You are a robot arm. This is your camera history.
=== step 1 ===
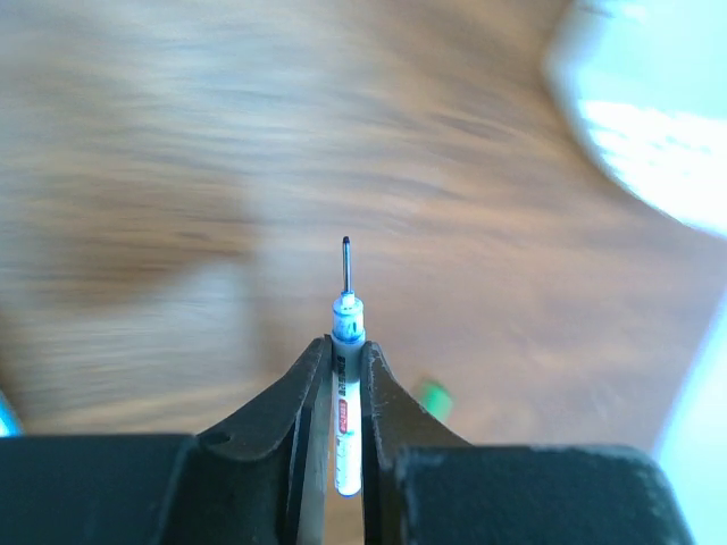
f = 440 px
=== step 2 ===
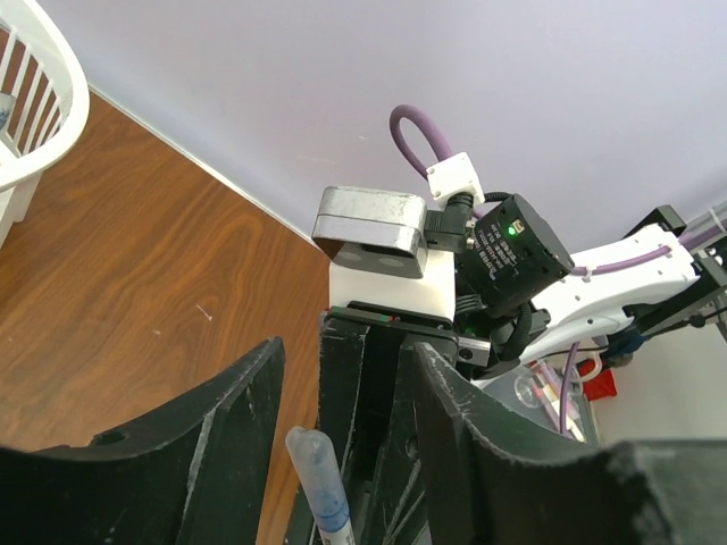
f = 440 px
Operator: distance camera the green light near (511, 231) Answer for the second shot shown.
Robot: Its depth is about 24.7 centimeters.
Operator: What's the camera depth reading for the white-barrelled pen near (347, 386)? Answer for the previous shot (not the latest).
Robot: 14.0 centimeters from the camera.
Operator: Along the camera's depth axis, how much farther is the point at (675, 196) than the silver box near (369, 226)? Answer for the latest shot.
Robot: 47.1 centimeters behind.
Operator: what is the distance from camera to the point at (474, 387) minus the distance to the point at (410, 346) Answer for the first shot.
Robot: By about 5.0 centimeters.
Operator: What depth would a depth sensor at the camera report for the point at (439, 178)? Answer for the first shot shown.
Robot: It's about 22.3 centimeters away.
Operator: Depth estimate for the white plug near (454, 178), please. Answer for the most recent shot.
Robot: It's 18.0 centimeters away.
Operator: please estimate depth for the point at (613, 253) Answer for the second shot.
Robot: The depth is 38.8 centimeters.
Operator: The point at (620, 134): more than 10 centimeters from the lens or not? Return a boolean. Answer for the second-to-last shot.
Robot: true
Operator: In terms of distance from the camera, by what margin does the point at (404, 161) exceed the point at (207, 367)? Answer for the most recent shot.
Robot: That's about 18.9 centimeters.
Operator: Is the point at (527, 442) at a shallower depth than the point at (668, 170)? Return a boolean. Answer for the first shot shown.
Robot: false
